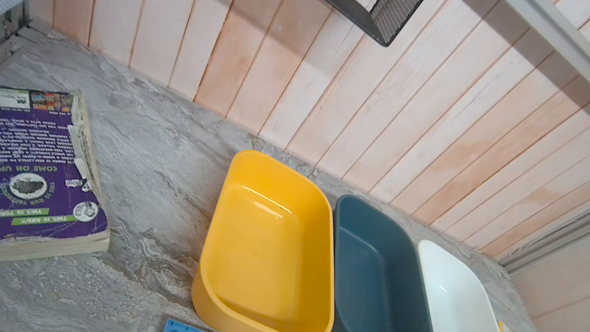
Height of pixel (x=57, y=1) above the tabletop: 0.9 inches.
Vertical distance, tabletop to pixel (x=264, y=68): 3.7 inches.
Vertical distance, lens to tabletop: 13.0 inches.
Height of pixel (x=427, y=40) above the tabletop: 10.4 inches.
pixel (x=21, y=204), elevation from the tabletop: 1.0 inches.
